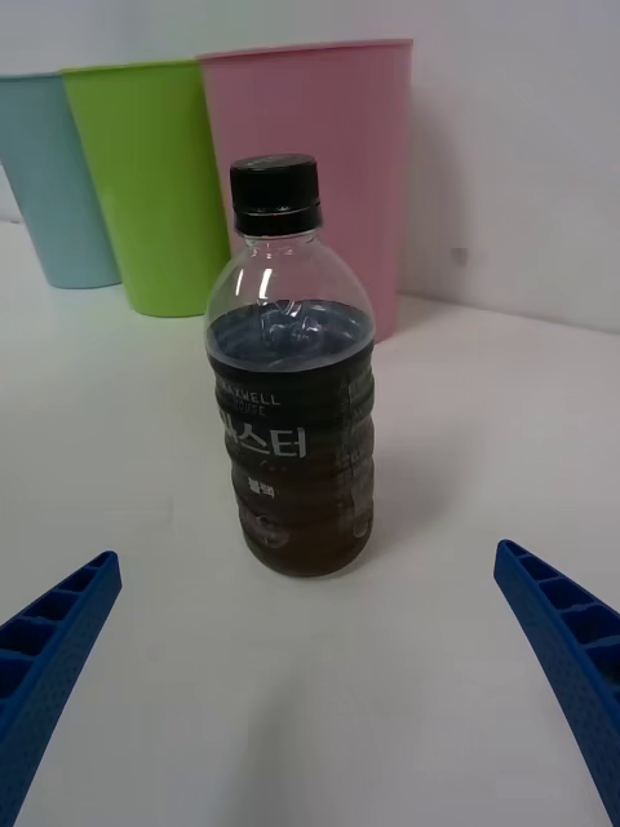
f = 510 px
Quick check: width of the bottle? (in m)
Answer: 0.061 m.
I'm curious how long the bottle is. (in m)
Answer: 0.177 m.
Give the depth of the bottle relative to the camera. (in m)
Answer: 0.180 m.
